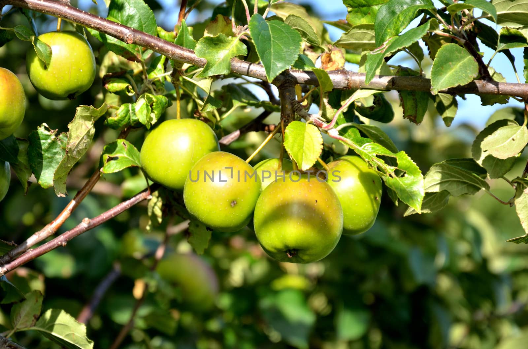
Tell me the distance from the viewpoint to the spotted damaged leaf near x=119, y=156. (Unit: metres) 0.60 metres
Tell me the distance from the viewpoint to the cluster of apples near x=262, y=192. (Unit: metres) 0.56 metres
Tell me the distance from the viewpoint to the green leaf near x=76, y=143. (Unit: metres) 0.57 metres
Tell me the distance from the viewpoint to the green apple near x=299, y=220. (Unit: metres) 0.54 metres
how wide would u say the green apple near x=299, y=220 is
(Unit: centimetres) 7 centimetres
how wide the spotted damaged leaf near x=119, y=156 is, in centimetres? 3 centimetres
